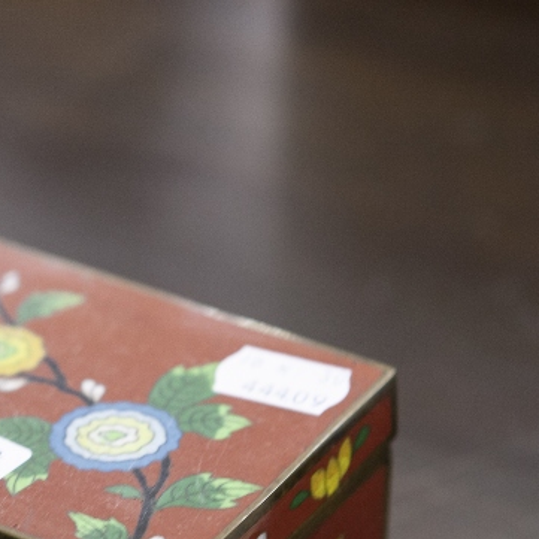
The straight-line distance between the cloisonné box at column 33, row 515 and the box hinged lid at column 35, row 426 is 0.026 m.
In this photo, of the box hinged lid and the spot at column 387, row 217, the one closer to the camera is the box hinged lid.
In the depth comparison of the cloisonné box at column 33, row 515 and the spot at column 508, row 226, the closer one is the cloisonné box at column 33, row 515.
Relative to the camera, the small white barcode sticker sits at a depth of 0.514 m.
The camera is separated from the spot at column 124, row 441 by 0.501 m.
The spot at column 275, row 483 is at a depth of 0.489 m.
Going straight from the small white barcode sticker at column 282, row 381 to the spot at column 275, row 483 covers 0.031 m.
